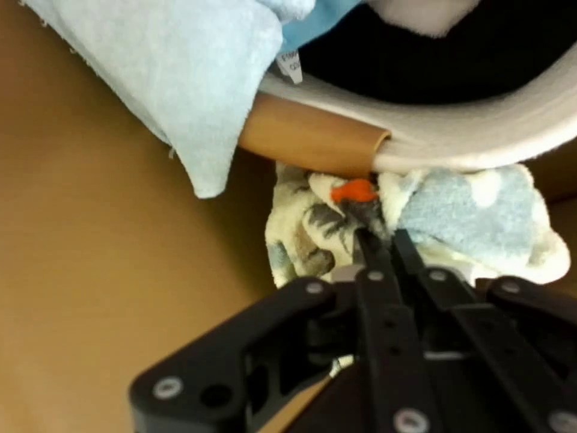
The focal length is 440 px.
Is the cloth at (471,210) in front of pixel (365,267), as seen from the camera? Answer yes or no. no
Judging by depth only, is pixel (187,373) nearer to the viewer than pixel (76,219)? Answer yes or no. yes
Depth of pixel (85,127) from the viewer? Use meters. Maybe 0.271m.
